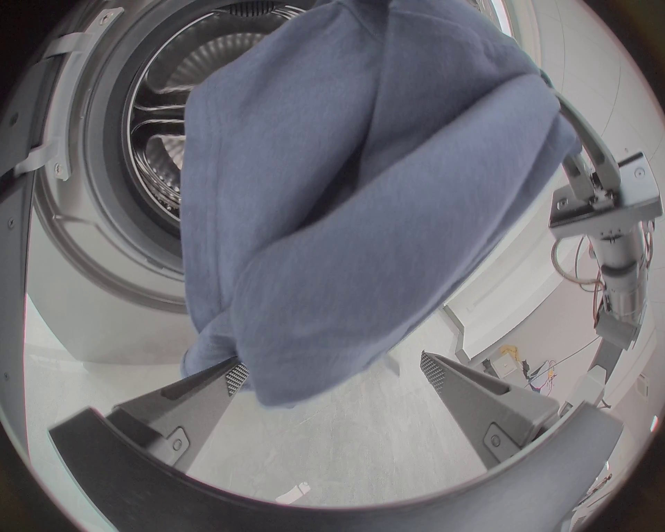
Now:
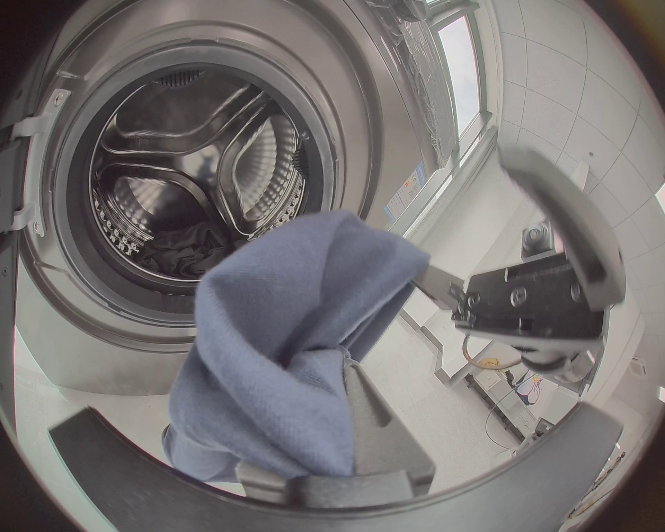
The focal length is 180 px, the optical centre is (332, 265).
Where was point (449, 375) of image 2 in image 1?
[469, 357]
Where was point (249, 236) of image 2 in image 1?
hidden
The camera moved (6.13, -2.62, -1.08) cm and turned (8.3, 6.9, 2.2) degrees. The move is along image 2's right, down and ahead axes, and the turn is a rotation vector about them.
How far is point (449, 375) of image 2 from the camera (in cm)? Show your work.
Match in image 1: (469, 357)
Lens distortion: too large to triangulate
Depth by eye ≈ 134.8 cm
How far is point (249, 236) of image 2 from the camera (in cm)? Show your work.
Match in image 1: hidden, so can't triangulate
Depth by eye ≈ 51.0 cm
